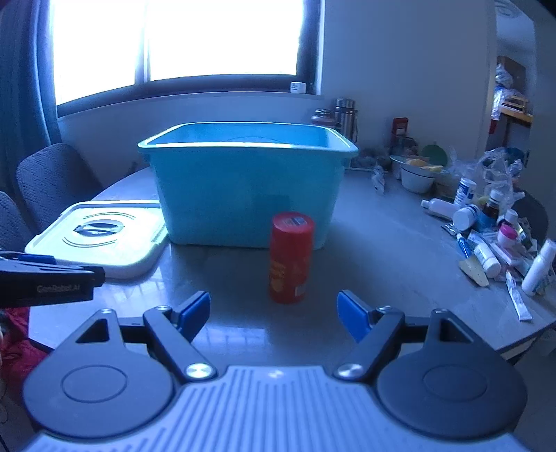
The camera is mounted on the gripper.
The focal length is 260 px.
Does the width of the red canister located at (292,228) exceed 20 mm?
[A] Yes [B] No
A
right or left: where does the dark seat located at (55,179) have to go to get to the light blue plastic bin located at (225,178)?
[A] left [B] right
B
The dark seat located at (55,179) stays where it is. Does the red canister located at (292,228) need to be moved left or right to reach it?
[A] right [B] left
B
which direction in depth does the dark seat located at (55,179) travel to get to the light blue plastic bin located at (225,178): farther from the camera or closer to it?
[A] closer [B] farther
A
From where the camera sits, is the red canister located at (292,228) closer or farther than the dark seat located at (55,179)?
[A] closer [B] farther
A
